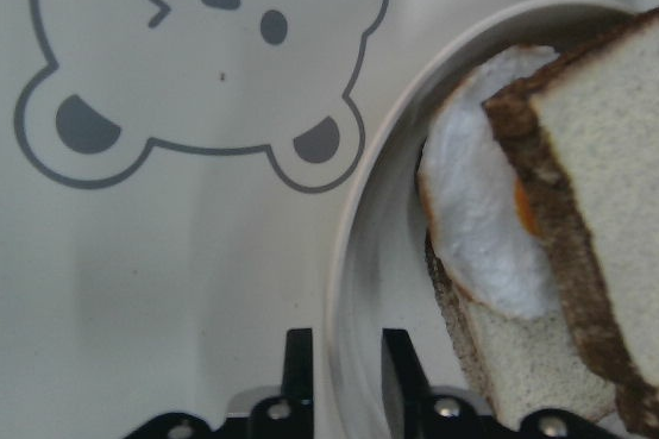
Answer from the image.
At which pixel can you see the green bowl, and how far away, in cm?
I'd need a view that shows the green bowl, and this one doesn't.
